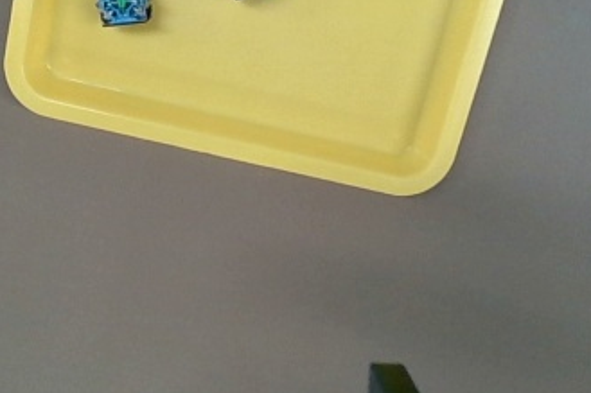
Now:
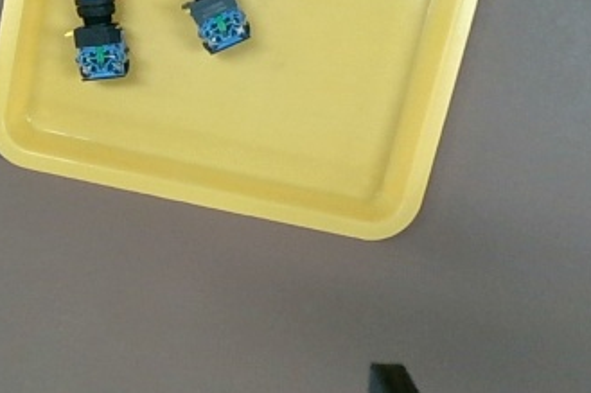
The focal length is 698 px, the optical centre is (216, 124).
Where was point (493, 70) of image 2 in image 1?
[535, 19]
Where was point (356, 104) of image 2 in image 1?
[388, 54]
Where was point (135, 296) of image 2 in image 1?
[156, 249]
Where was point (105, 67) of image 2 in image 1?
[126, 12]
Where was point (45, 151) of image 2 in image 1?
[65, 99]
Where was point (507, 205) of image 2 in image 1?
[545, 162]
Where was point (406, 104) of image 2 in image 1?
[441, 55]
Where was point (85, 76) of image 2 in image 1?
[106, 21]
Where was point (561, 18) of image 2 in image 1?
out of view
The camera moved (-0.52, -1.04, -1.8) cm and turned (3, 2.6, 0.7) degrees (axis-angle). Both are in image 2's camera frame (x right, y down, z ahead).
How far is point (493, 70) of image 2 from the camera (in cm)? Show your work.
Same point in image 1: (535, 19)
Lens distortion: small
Without the rotation = (535, 19) rotated by (-3, -2.6, -0.7) degrees = (494, 54)
Disparity in y = 54 - 70 = -16 px
Pixels from centre = 54 - 124 = -70 px
Depth = (focal length * move down - pixels from centre * move ahead) / disparity = (698 * (-1.04) - (-70) * (-1.8)) / (-16) = (-725.92 - 126) / (-16) = -851.92 / (-16) = 53.2 cm
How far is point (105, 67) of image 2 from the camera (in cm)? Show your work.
Same point in image 1: (126, 12)
Lens distortion: small
Without the rotation = (126, 12) rotated by (-3, -2.6, -0.7) degrees = (93, 50)
Disparity in y = 50 - 67 = -17 px
Pixels from centre = 50 - 124 = -74 px
Depth = (focal length * move down - pixels from centre * move ahead) / disparity = (698 * (-1.04) - (-74) * (-1.8)) / (-17) = (-725.92 - 133.2) / (-17) = -859.12 / (-17) = 50.5 cm
